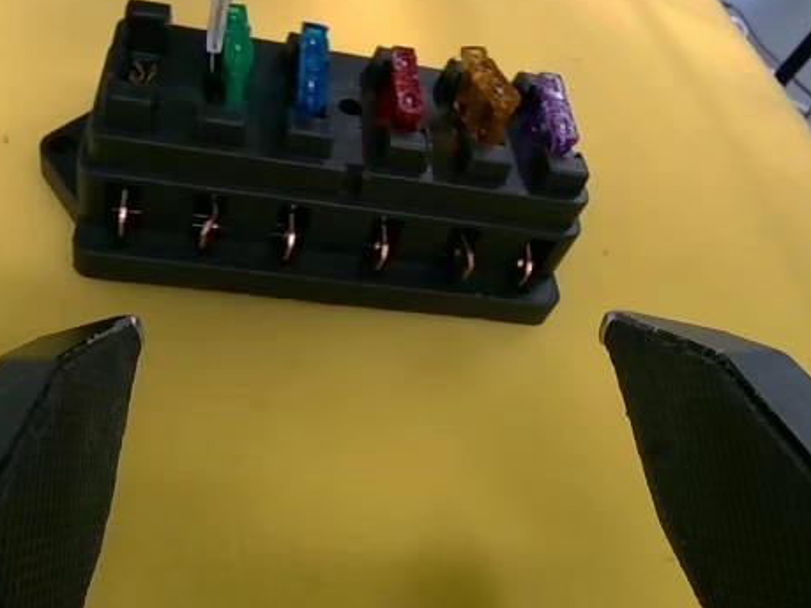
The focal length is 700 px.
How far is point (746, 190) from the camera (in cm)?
18.1
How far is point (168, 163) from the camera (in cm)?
11.9
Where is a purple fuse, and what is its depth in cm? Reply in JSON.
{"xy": [550, 121], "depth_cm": 12.9}
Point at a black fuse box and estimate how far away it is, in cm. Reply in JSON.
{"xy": [193, 191], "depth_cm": 12.1}
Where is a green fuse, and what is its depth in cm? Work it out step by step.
Position in the image: (237, 41)
Edge pixels: (238, 4), (238, 106)
Size in the image = 106 - 4 = 102 px
Physical size: about 1.9 cm
Depth = focal length * physical size / size in the image = 700 * 1.9 / 102 = 13.0 cm
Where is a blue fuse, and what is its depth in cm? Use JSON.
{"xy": [311, 94], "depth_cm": 12.0}
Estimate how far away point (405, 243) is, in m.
0.131
